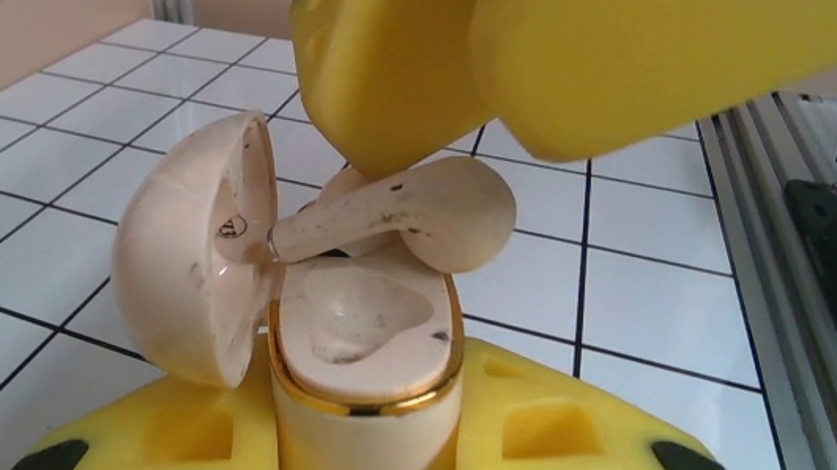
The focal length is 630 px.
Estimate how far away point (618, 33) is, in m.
0.052
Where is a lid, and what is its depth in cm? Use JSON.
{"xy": [196, 273], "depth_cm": 7.1}
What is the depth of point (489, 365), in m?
0.087
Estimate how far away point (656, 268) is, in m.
0.431
